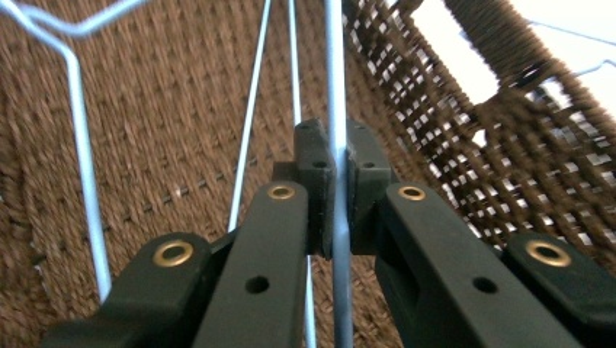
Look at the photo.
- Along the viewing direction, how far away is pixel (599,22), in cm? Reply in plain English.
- Relative to the camera, pixel (599,22) sits at a depth of 42.2cm.
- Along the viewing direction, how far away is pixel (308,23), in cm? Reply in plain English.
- Relative to the camera, pixel (308,23) sits at a depth of 26.2cm.
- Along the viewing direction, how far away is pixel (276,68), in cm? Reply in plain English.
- Relative to the camera, pixel (276,68) sits at a depth of 23.7cm.
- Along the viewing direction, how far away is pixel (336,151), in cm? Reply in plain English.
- Relative to the camera, pixel (336,151) sits at a depth of 9.8cm.
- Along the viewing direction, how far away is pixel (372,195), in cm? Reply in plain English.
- Relative to the camera, pixel (372,195) sits at a depth of 8.8cm.
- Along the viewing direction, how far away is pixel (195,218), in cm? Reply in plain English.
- Relative to the camera, pixel (195,218) sits at a depth of 18.4cm.
